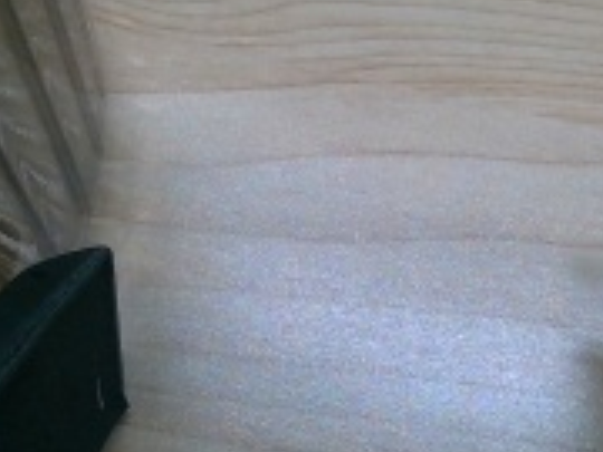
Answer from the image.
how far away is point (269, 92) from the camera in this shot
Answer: about 13.3 cm
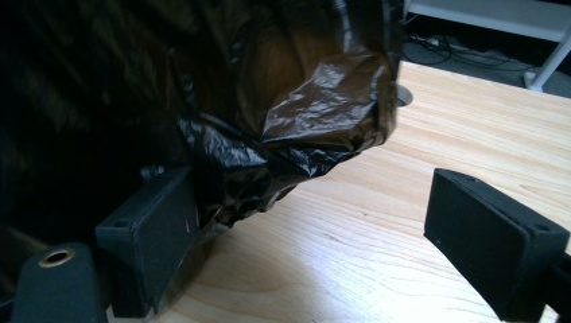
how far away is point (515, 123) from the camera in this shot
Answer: about 31.2 cm
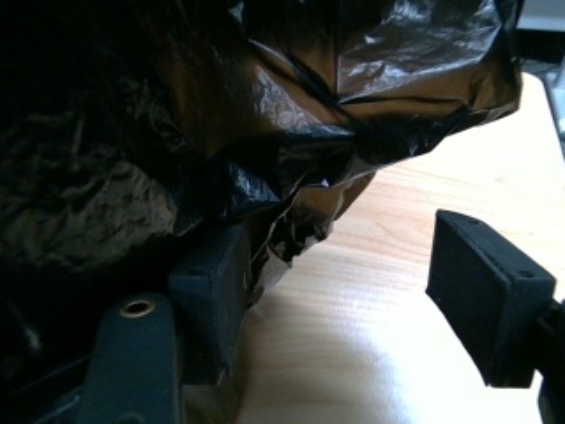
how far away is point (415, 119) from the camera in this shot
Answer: about 7.5 cm
